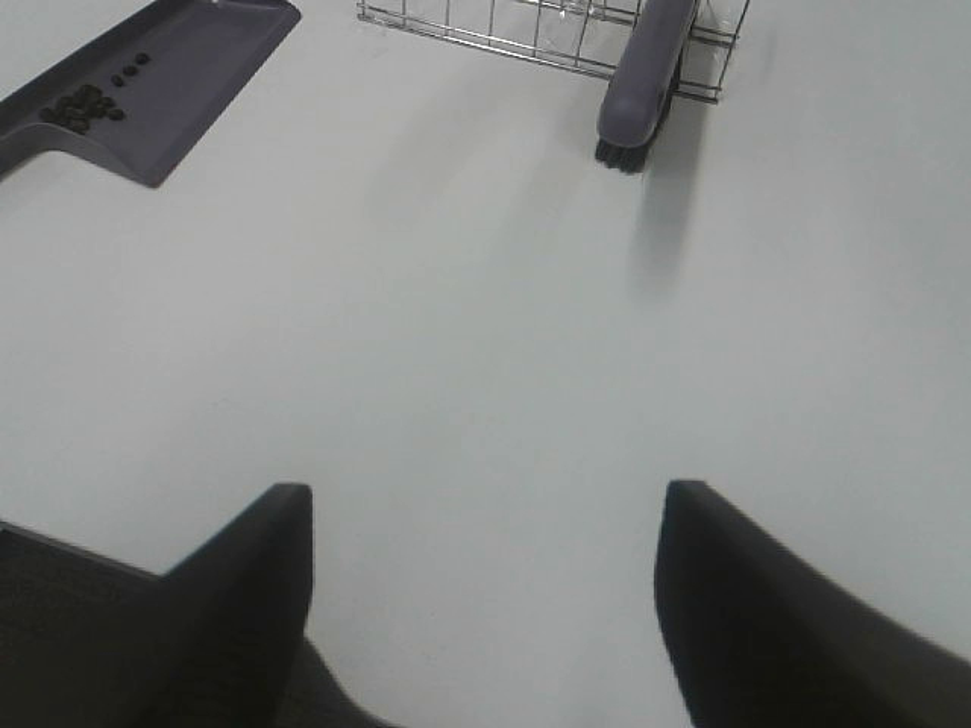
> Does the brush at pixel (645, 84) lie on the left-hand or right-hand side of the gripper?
right
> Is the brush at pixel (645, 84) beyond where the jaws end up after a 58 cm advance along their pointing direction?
no
